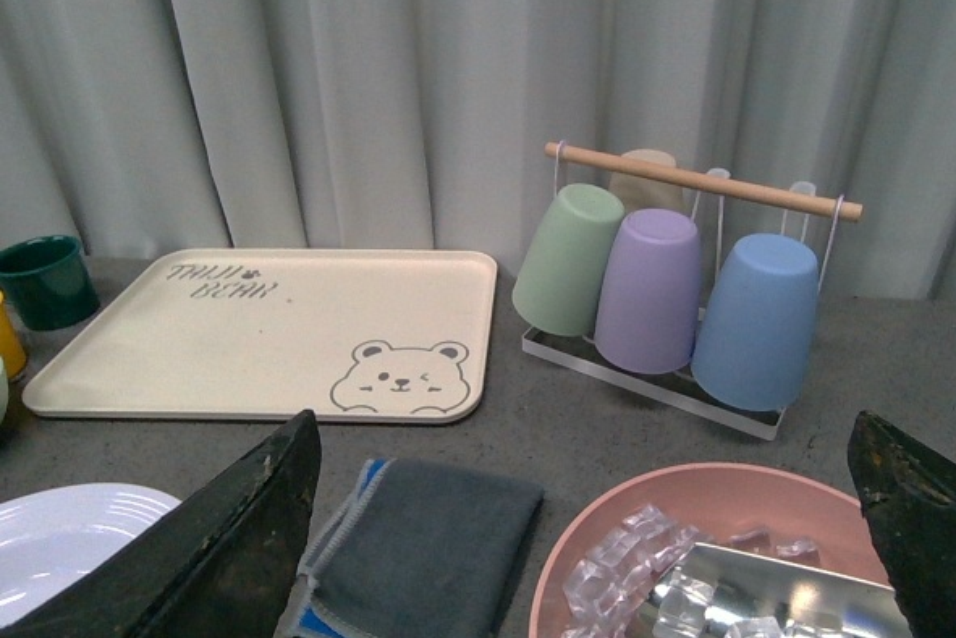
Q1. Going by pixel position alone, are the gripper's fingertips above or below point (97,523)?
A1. above

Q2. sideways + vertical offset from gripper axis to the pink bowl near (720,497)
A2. right by 9.8 cm, down by 19.7 cm

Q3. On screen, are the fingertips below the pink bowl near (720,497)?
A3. no

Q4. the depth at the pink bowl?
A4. 33.8 cm

